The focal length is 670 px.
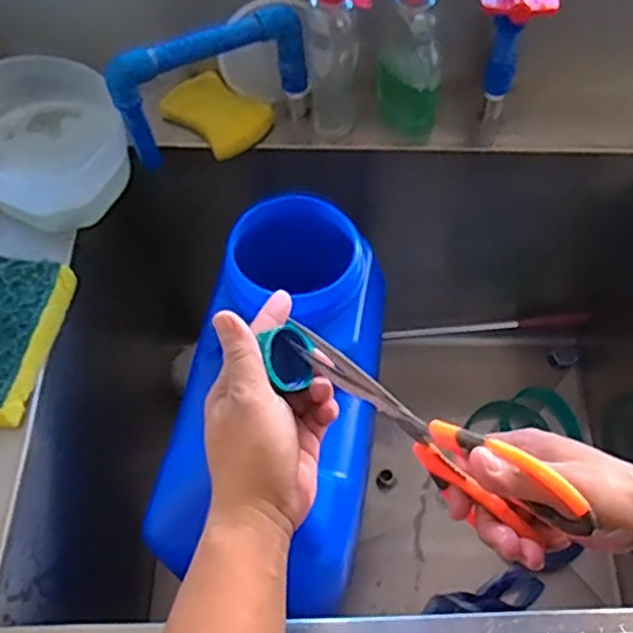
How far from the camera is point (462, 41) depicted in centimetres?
68.2

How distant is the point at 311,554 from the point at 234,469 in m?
0.161

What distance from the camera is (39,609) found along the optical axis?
54.2cm

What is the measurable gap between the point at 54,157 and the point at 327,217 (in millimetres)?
272

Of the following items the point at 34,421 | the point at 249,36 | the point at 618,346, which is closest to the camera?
the point at 34,421

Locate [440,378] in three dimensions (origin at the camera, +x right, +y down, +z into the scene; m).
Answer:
(0.201, 0.101, 1.052)

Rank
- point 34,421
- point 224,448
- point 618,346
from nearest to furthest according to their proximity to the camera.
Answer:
point 224,448, point 34,421, point 618,346

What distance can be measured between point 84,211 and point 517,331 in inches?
23.86

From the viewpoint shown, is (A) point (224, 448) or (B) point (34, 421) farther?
(B) point (34, 421)

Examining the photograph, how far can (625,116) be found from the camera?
731 millimetres

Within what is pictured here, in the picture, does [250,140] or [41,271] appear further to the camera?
[250,140]

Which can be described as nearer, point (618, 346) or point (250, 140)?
point (250, 140)

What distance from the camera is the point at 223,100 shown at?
0.724 m

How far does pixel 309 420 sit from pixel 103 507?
383 millimetres

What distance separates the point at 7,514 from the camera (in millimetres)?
522

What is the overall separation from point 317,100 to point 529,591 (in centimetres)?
62.2

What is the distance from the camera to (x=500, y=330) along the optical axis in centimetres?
96.4

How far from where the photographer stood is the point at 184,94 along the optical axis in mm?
737

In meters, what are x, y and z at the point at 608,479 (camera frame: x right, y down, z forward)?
(0.156, 0.087, 0.336)

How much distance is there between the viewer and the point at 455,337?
98.8 centimetres

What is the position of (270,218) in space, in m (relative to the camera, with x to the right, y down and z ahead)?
(-0.037, -0.082, 0.599)

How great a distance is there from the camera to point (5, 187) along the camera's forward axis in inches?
24.68

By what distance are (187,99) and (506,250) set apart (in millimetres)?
534
